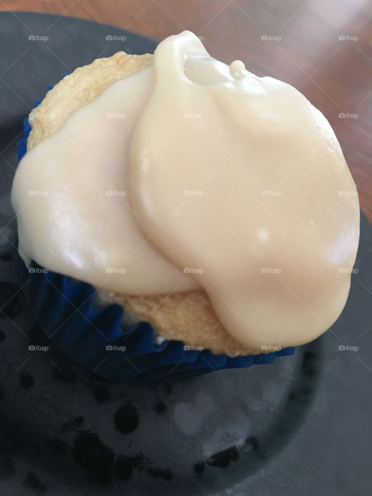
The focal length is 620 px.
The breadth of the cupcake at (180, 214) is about 7 cm.
